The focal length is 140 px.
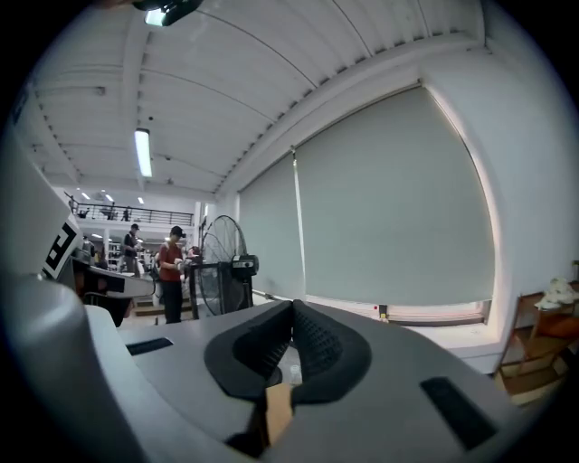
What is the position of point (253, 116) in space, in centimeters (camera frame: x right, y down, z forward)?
(-57.3, -168.6, 161.1)

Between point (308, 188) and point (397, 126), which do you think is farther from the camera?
point (308, 188)

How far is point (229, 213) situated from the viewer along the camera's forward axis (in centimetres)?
306.2

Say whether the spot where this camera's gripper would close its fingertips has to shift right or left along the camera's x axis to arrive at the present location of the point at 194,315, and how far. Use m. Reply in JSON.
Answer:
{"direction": "left", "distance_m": 0.992}

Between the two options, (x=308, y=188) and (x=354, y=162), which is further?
(x=308, y=188)

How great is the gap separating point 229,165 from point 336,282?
2.96 metres

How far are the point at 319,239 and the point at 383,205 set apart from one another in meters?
0.76

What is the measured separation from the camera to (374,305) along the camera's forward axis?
111.0 centimetres

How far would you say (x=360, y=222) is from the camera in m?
1.26

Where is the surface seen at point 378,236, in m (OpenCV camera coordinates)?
(0.781, 0.044, 1.136)

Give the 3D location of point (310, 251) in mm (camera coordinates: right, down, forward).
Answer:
(215, 246, 1645)

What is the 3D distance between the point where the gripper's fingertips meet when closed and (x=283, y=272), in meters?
1.92

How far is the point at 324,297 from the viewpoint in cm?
147.3

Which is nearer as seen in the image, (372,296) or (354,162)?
(372,296)

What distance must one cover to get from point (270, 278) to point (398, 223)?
1.88 m

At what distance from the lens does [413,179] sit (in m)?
0.92

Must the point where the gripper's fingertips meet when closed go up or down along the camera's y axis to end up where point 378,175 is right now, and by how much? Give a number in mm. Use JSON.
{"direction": "up", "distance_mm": 589}

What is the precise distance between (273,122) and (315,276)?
7.539 feet

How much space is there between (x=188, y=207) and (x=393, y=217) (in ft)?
23.17

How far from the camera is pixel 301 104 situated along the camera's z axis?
4.714 ft

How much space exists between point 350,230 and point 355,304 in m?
0.81

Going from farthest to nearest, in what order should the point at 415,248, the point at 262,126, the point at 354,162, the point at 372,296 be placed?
1. the point at 262,126
2. the point at 354,162
3. the point at 372,296
4. the point at 415,248

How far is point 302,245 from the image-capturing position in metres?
1.74

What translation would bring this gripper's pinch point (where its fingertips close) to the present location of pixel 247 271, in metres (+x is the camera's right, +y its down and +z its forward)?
(-0.334, 0.247, 0.869)

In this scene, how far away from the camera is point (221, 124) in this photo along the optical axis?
1630 mm

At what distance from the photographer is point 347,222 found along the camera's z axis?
53.11 inches

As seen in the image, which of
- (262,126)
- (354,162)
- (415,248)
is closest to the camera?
(415,248)
